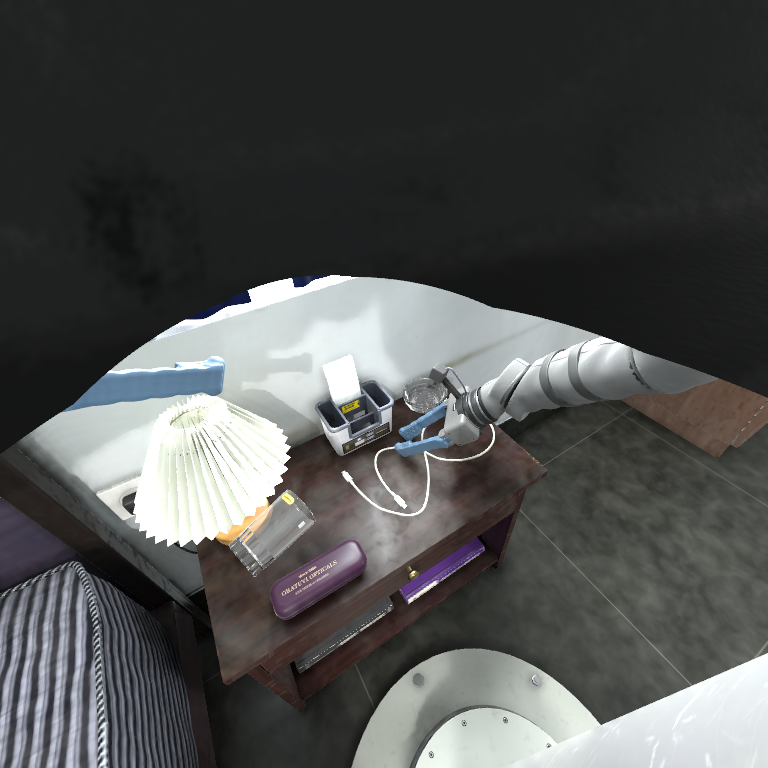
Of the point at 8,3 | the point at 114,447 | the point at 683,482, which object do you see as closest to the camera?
the point at 8,3

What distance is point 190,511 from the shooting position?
463mm

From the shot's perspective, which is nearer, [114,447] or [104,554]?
[114,447]

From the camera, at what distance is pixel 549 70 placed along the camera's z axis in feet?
0.070

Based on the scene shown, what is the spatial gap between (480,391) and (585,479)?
802 millimetres

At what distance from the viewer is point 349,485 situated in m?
0.687

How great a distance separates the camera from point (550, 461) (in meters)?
1.229

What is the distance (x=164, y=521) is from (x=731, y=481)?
1509mm

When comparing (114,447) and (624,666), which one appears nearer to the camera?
(114,447)

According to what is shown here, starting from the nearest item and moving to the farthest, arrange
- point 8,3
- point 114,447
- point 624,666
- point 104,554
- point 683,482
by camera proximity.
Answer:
1. point 8,3
2. point 114,447
3. point 104,554
4. point 624,666
5. point 683,482

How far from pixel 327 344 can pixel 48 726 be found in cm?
59.3

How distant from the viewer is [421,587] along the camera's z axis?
87.0 centimetres

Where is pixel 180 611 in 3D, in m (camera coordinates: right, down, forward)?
(-0.435, 0.486, 0.785)

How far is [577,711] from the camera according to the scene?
730 millimetres

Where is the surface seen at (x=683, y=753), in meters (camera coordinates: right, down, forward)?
(0.082, 0.101, 0.101)

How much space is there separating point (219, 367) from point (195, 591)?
31.95 inches

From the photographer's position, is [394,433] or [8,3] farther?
[394,433]

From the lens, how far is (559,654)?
2.747 ft

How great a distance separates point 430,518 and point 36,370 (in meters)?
0.660

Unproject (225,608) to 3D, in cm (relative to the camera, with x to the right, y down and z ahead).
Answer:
(-23.4, 33.2, 54.3)

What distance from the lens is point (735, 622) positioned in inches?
33.88

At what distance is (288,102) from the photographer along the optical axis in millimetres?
19

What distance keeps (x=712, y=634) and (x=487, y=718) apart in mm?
600
